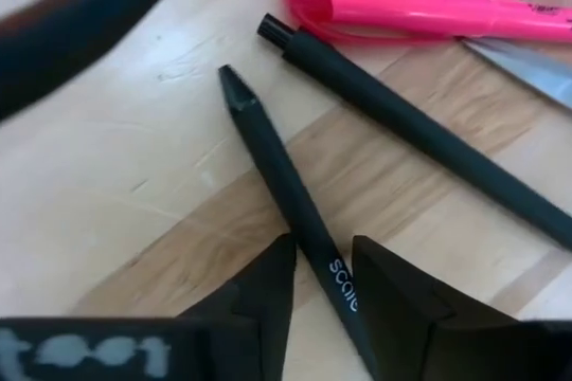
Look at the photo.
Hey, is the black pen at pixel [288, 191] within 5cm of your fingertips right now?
yes
